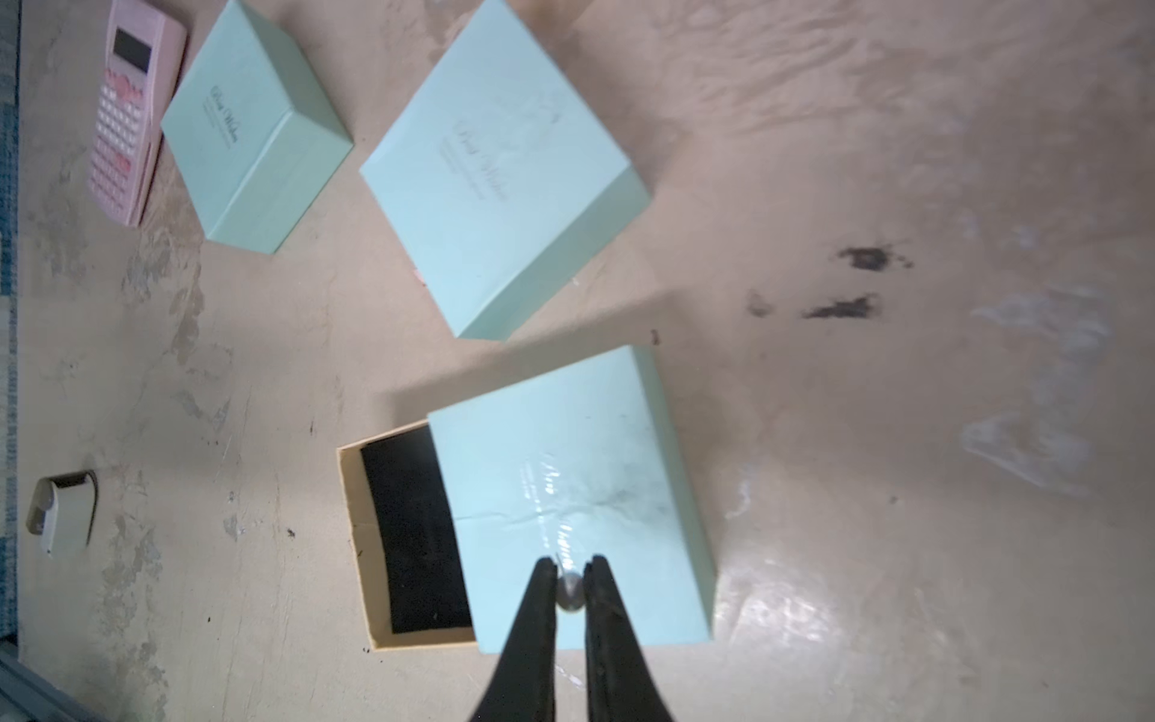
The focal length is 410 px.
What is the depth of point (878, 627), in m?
0.142
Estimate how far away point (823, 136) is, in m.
0.152
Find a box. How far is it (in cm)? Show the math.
Pixel: (254, 131)
Edges: (178, 88), (322, 187)
Apparent span = sqrt((322 - 178)**2 + (187 - 88)**2) = 175 px
Actual span ~ 10.3 cm
Depth = focal length * actual span / apparent span = 410 * 10.3 / 175 = 24.1 cm
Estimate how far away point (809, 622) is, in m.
0.150
